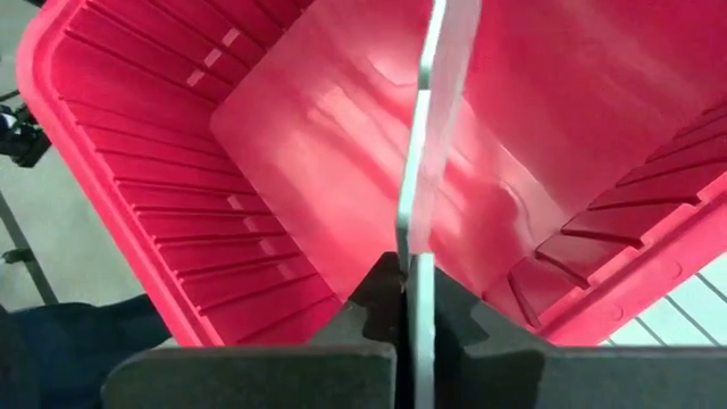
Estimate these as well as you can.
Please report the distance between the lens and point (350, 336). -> 60 mm
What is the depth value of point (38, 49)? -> 239 mm
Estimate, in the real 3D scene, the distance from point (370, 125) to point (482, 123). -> 99 mm
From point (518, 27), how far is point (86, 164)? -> 339 mm
